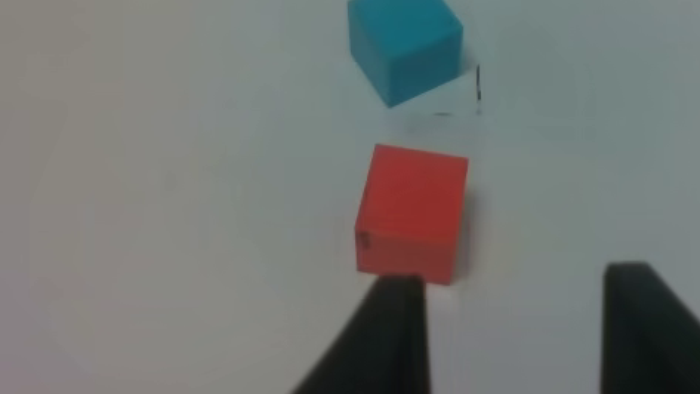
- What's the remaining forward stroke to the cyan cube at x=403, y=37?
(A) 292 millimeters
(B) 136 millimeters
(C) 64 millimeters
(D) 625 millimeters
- A
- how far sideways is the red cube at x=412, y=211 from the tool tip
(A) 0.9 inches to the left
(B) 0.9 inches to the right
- A
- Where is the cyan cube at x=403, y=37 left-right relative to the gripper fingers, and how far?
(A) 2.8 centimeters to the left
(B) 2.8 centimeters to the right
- A
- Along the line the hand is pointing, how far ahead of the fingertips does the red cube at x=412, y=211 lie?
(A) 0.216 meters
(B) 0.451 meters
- A
